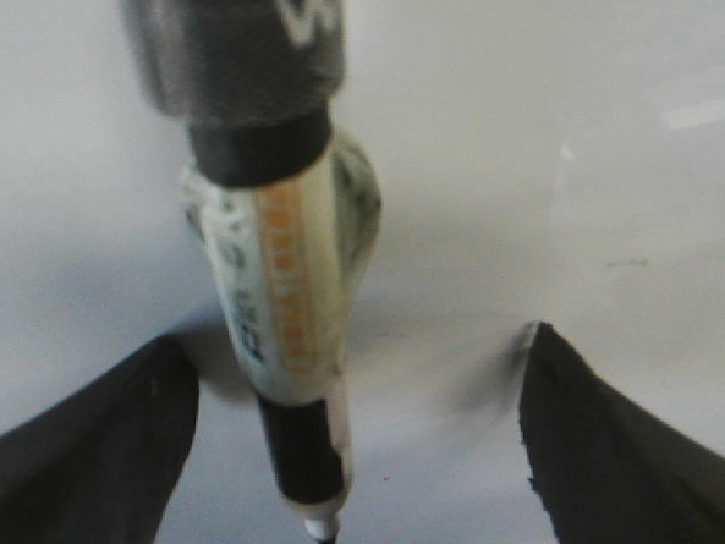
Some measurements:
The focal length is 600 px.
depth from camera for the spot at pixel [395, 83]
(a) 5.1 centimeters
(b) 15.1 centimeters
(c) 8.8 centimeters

c

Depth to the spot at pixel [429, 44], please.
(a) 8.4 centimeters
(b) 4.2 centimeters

a

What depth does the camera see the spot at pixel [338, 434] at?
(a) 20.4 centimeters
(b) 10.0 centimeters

b

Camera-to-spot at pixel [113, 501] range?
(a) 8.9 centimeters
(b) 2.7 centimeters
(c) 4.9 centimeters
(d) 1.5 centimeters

a

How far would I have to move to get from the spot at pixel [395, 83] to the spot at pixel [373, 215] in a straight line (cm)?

2.1 centimeters

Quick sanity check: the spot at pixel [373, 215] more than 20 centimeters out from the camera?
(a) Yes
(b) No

b

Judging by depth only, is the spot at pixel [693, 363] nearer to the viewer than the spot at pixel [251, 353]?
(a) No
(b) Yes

a

